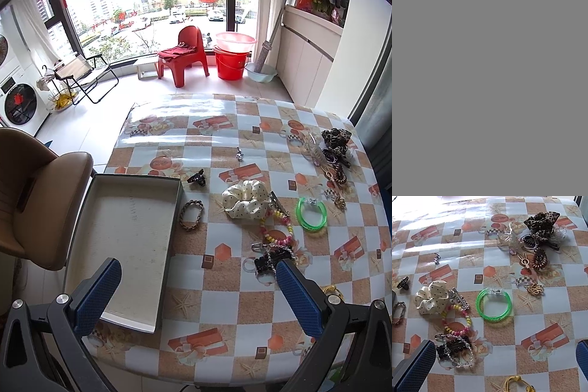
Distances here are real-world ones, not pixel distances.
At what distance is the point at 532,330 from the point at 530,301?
0.217 ft

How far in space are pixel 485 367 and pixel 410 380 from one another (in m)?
0.267

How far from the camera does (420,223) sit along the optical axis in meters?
0.512

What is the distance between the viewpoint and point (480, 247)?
1.455 feet

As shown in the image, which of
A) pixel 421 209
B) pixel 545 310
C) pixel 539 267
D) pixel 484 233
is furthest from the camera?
pixel 421 209

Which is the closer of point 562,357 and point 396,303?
point 562,357

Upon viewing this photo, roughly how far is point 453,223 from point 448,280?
0.202m

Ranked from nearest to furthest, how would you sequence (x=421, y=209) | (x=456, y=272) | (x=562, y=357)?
(x=562, y=357) < (x=456, y=272) < (x=421, y=209)

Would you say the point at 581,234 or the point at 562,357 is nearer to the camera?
the point at 562,357

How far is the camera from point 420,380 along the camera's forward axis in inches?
3.53

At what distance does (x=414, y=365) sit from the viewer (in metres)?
0.087

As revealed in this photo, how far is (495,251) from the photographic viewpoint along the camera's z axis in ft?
1.422

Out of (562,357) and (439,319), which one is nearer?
(562,357)

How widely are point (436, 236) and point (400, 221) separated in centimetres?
21.7

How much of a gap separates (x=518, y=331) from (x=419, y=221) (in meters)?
0.495

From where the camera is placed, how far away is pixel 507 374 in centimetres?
31.1

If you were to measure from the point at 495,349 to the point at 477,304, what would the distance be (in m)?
0.107

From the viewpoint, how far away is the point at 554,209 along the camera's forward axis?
475mm

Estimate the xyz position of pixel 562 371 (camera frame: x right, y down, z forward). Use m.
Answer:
(0.147, 0.163, 0.298)

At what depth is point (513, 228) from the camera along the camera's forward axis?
0.455 metres

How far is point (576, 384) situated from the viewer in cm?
27.9

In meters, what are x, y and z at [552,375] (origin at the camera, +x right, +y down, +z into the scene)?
(0.126, 0.170, 0.298)

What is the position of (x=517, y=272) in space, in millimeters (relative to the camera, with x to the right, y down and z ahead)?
(66, -52, 400)
